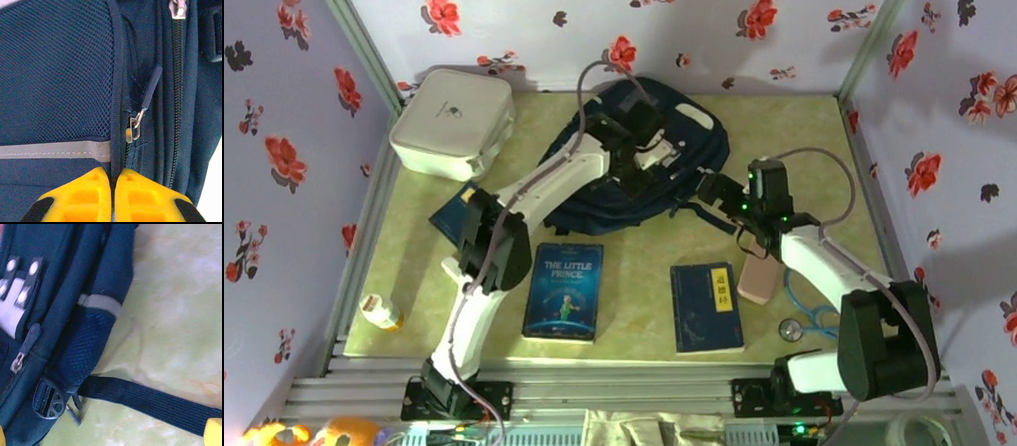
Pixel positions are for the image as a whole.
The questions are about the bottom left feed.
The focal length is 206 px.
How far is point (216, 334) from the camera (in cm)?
17.1
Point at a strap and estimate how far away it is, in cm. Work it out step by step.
Pixel: (156, 403)
Edge pixels: (153, 417), (161, 392)
Size in the image = sqrt((161 - 153)^2 + (417 - 392)^2) = 26 px
Real size: about 2.4 cm
Depth = focal length * real size / size in the image = 206 * 2.4 / 26 = 19.0 cm
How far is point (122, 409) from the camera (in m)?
0.205
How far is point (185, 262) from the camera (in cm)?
19.7
